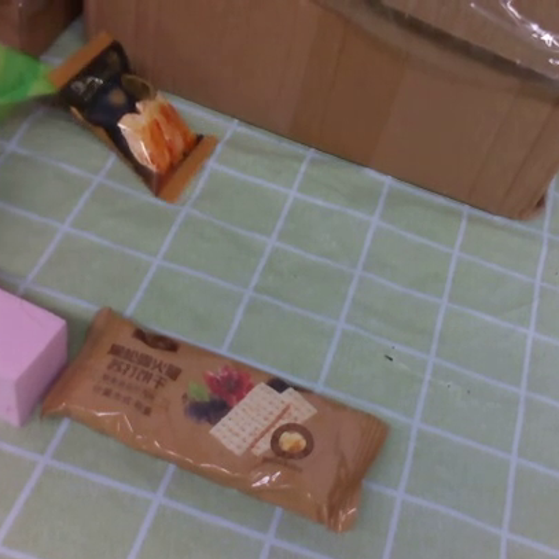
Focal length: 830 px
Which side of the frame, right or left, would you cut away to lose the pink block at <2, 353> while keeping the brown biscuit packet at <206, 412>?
Left

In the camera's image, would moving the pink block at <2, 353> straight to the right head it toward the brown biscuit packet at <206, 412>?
Yes

